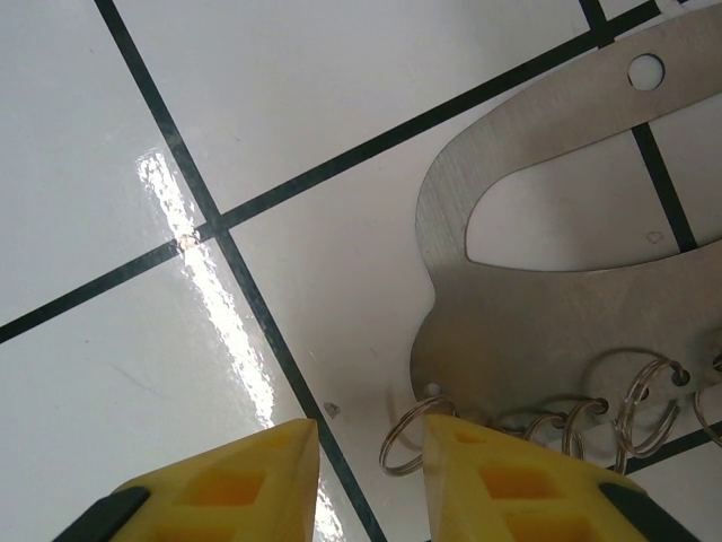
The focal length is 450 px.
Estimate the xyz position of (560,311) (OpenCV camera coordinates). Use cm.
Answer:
(4.9, 0.9, 10.8)

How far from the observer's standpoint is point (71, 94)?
0.107m

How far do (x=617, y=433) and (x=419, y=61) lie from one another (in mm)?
103

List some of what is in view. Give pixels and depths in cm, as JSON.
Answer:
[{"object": "tiled worktop", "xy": [282, 113], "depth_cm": 10.5}]

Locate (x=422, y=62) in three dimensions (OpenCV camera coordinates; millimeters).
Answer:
(14, -49, 102)

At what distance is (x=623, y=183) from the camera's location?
4.08 inches

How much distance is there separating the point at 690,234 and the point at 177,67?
5.04 inches

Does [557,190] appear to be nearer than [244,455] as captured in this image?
No

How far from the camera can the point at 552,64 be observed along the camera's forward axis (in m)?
0.101

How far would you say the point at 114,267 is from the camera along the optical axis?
0.367 feet

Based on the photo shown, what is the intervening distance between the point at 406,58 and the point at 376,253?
46mm

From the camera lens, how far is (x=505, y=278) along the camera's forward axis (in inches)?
4.24

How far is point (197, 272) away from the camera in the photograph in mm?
111

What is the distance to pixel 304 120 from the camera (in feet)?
0.345

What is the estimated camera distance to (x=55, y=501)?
12.1cm

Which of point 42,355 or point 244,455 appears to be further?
point 42,355

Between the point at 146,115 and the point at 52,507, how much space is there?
10.9 centimetres
